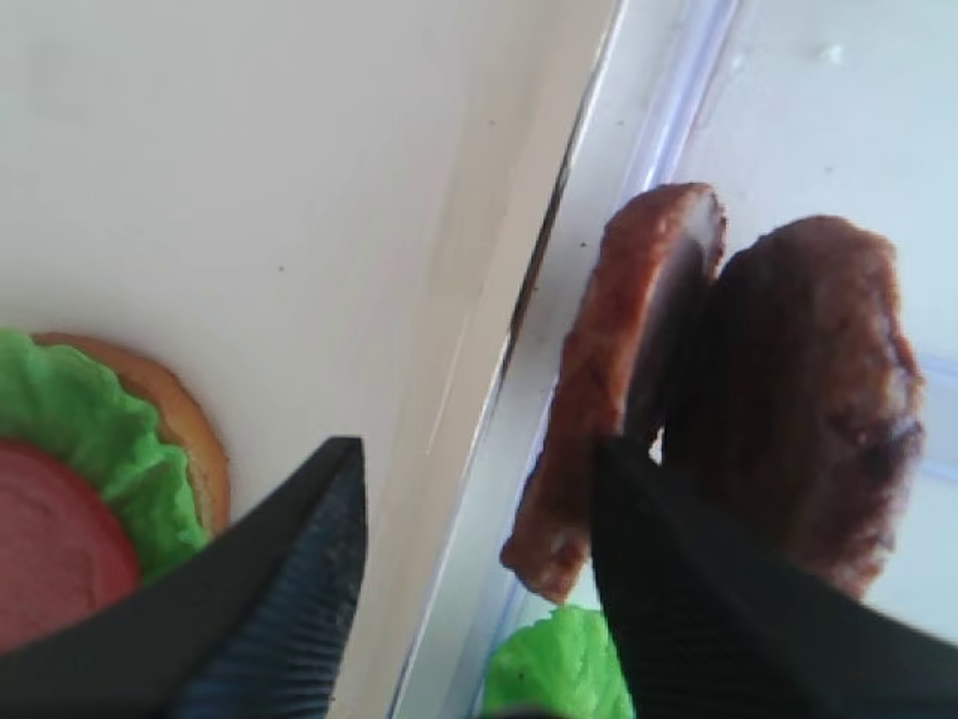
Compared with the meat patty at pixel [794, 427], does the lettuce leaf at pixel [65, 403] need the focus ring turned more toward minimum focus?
no
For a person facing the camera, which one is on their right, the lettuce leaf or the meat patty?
the lettuce leaf
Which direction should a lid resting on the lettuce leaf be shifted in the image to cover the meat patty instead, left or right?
right
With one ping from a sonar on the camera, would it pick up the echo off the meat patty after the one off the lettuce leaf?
no
